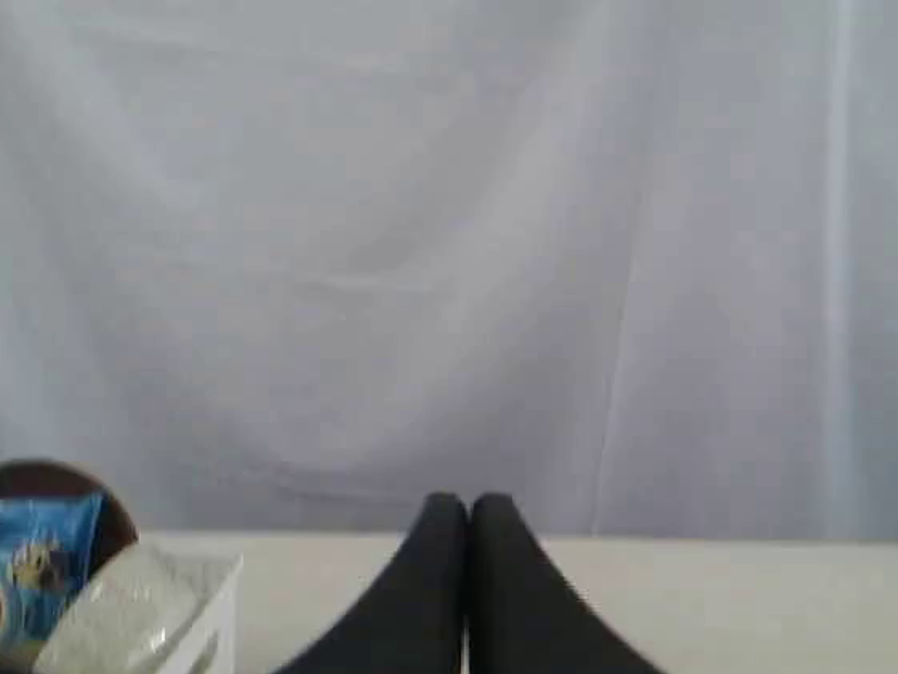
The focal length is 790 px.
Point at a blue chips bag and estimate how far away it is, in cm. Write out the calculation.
Location: (12, 556)
Edges: (19, 500), (19, 652)
Size in the image = 652 - 500 = 152 px
True size ≈ 8.6 cm
Depth = focal length · true size / size in the image = 790 · 8.6 / 152 = 44.7 cm
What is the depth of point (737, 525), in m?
0.786
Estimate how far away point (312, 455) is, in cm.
78.6
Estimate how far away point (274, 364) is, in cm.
76.2
